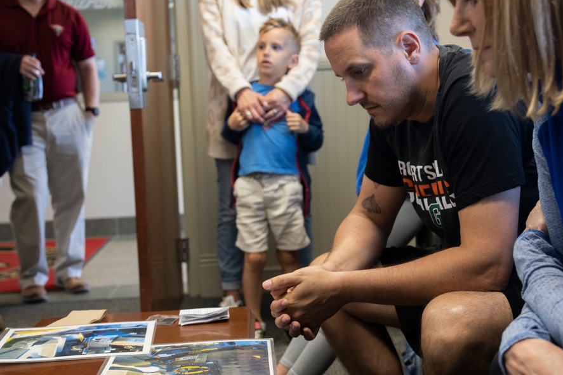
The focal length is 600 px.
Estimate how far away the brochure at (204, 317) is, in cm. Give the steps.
Edge pixels: (178, 318), (229, 313)
Physical size ≈ 10.7 cm
Size in pixels = sqrt((229 - 178)^2 + (318 - 313)^2) = 51 px
Depth = focal length * physical size / size in pixels = 600 * 10.7 / 51 = 125.9 cm
